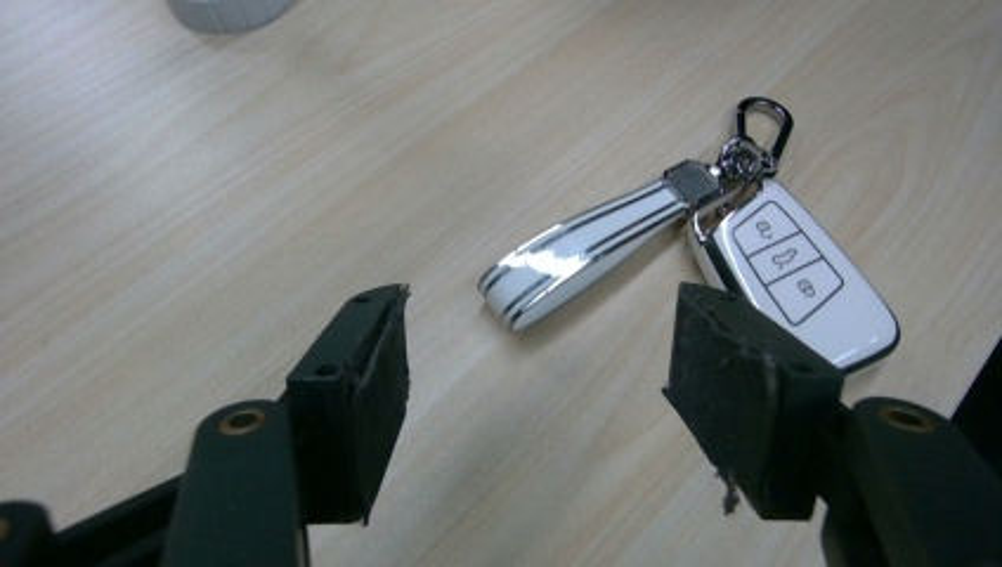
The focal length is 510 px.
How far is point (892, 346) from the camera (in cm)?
14.4
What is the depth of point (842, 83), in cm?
21.1
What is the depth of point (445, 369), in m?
0.16
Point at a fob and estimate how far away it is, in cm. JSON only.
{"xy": [771, 256], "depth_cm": 15.5}
